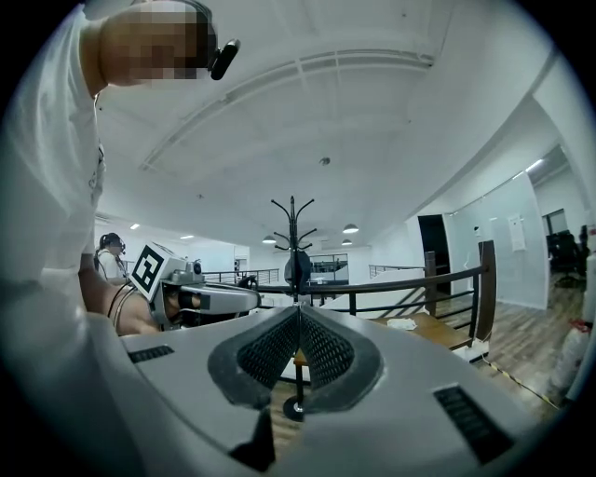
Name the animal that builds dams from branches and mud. The beaver
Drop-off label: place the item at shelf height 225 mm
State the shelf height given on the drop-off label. 225 mm
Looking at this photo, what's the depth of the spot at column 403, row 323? About 0.76 metres.
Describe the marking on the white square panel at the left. A blocky black-and-white square code
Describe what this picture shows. A fisheye view from a gripper shows a person in white on the left, another gripper device beside them, and a bright indoor space with a coat rack, railings and a wooden floor.
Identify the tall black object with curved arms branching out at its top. It is a coat rack.
